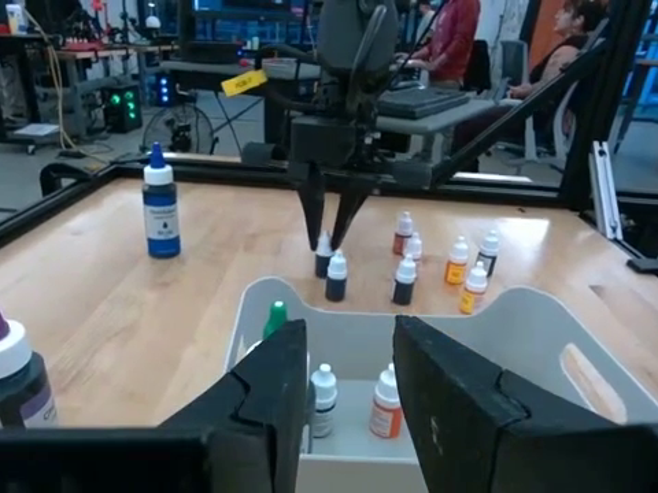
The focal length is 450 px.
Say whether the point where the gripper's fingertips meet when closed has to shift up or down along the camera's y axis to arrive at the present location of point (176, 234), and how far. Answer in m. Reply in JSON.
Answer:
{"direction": "up", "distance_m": 0.032}

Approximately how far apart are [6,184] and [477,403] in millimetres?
3538

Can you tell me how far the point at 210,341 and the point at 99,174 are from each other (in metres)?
0.44

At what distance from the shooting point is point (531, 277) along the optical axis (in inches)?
18.73

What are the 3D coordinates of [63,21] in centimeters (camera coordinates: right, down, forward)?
(-213.2, -181.1, 343.2)

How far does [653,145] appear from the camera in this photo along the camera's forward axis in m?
4.32

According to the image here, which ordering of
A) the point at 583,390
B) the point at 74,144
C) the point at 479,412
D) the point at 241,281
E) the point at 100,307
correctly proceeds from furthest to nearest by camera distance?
the point at 74,144, the point at 241,281, the point at 100,307, the point at 583,390, the point at 479,412

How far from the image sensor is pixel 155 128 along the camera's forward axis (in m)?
3.31

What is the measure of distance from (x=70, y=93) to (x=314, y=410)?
4016 mm

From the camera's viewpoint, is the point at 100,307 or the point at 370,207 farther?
the point at 370,207

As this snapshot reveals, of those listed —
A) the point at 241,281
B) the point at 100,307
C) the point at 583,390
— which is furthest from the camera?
the point at 241,281

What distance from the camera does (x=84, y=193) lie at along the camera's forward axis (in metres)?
0.60

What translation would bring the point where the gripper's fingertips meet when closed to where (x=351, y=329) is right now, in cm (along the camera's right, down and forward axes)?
(1.0, 3.4, 18.3)

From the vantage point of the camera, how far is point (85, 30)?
11.707 feet

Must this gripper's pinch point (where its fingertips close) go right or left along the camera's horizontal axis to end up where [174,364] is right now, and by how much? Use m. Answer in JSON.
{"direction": "left", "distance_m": 0.115}

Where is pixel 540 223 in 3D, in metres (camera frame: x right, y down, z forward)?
(0.288, -0.031, 0.620)

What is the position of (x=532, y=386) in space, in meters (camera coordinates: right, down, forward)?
(0.031, 0.022, 0.070)

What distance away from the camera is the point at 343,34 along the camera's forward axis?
0.32m

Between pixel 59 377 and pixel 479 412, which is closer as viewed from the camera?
pixel 479 412

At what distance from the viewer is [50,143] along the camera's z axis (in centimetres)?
348.0

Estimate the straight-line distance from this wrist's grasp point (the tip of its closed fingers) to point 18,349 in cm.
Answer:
15.7

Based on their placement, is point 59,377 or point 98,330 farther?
point 98,330

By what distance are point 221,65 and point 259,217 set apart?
2.347 ft

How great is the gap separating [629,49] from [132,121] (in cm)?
393.6

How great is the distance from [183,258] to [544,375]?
34.7 cm

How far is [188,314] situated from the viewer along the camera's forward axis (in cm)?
36.8

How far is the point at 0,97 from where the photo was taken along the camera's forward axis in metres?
3.45
